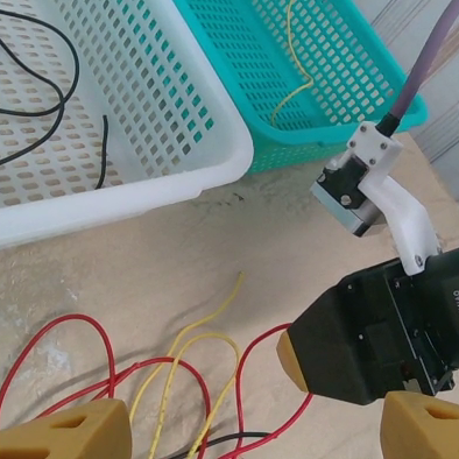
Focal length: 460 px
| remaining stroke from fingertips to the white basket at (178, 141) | 27 centimeters. |
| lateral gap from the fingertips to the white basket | 5 centimeters left. |
